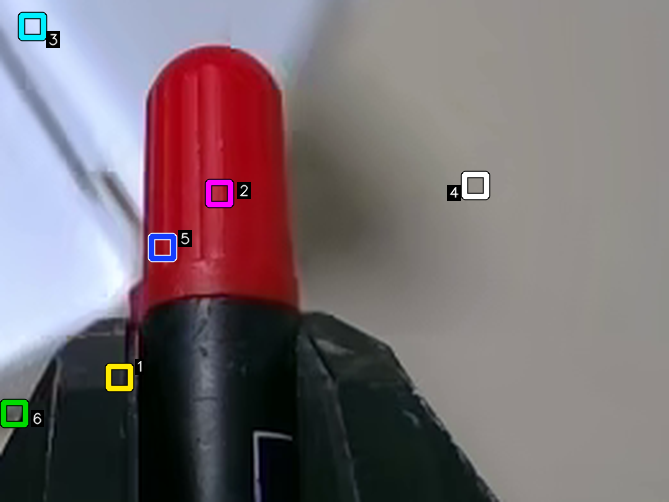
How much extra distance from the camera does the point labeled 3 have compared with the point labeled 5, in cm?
10.0 cm
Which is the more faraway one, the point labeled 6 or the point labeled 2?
the point labeled 6
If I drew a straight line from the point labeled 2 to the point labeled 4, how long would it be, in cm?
12.0 cm
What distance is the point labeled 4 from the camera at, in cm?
23.7 cm
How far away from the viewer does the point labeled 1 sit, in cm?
10.3 cm
